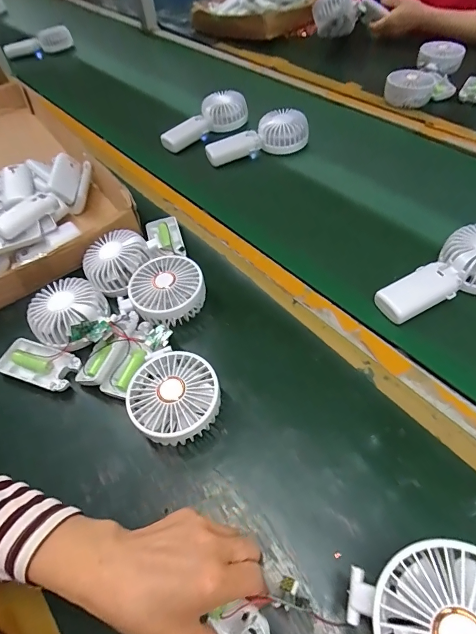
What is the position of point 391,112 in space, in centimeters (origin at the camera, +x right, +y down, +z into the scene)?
(29.3, -39.1, 73.6)

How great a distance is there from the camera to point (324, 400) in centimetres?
38.5

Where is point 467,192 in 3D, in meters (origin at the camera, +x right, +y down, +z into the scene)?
(0.384, -0.208, 0.642)

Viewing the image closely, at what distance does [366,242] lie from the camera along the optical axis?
0.58 metres

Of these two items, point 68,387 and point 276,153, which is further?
point 276,153

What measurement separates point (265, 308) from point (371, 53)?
38.99 inches

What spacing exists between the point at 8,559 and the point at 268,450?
21.3 centimetres

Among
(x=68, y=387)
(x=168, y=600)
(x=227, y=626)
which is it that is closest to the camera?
(x=168, y=600)

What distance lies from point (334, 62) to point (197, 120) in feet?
1.72

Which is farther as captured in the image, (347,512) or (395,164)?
(395,164)

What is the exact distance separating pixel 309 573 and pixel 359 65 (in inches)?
48.26

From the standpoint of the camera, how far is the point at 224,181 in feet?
2.30

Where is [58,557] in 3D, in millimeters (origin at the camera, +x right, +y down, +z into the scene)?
(-114, 153, 244)

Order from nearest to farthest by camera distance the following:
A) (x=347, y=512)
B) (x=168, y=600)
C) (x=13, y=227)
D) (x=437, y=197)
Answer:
1. (x=168, y=600)
2. (x=347, y=512)
3. (x=13, y=227)
4. (x=437, y=197)

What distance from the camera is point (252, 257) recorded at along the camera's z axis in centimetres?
52.9

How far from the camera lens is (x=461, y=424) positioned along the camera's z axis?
0.36 metres

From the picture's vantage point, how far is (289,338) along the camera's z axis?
432mm

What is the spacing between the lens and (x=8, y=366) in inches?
17.19

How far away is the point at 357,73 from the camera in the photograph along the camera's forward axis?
1095 millimetres

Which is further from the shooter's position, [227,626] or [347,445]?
[347,445]

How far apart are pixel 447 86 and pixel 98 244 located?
0.76m

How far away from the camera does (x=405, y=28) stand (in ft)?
3.25

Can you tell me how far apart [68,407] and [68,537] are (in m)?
0.18
